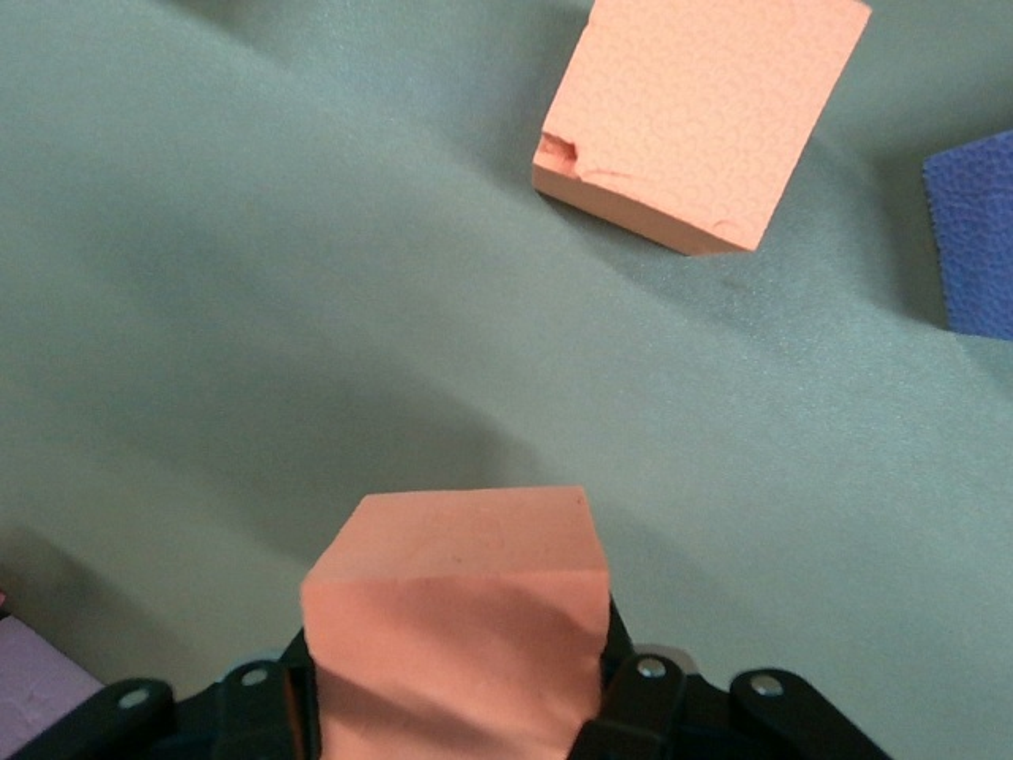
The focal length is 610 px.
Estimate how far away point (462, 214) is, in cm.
20.8
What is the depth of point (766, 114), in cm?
14.1
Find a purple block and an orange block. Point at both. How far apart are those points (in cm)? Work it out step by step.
Purple block: pixel (43, 684), depth ≈ 23.2 cm
Orange block: pixel (687, 106), depth ≈ 14.1 cm
Gap in the image plane ≈ 28.3 cm
Depth gap = 23.2 − 14.1 = 9.1 cm
Total distance = √(gap in the image plane² + depth gap²) = √(28.3² + 9.1²) = 29.7 cm
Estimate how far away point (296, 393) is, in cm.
22.2
